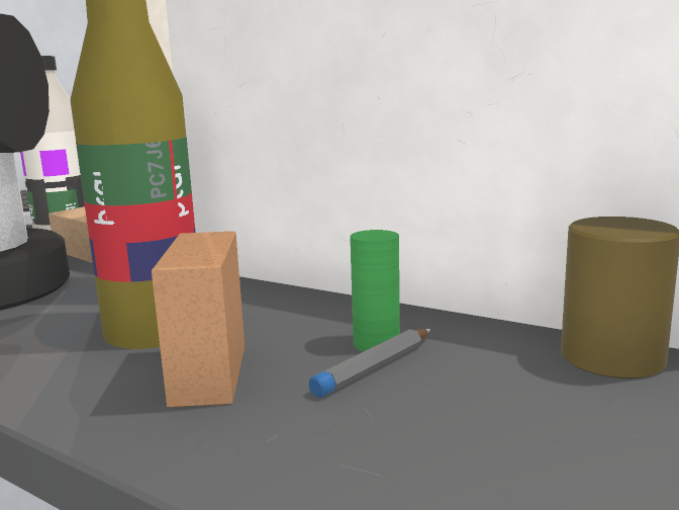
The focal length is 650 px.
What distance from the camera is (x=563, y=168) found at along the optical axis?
355 millimetres

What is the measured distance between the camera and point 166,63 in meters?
0.356

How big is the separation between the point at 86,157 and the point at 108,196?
2.4cm

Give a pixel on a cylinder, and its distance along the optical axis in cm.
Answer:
(619, 295), 30.6 cm

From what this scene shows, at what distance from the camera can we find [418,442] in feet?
0.879

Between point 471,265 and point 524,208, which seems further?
point 471,265

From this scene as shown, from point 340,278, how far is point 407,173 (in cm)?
9.1

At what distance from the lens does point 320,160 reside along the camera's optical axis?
1.424ft

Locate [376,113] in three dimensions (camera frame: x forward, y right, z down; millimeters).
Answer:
(405, 23, -87)

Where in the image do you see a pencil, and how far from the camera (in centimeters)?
(365, 362), 32.5 centimeters

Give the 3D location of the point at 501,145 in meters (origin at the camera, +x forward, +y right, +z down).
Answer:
(0.369, 0.091, -0.062)

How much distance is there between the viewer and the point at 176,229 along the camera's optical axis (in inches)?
14.32

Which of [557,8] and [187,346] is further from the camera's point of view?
[557,8]

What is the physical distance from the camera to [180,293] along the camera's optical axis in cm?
28.7

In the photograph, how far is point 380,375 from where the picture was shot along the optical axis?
1.075 feet

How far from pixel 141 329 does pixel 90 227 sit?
6.4 cm

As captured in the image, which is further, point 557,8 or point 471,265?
point 471,265

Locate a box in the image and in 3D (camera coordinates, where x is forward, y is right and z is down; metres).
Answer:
(199,319), at (0.291, -0.063, 0.029)

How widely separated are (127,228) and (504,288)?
0.717 feet

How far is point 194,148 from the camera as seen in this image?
489 millimetres
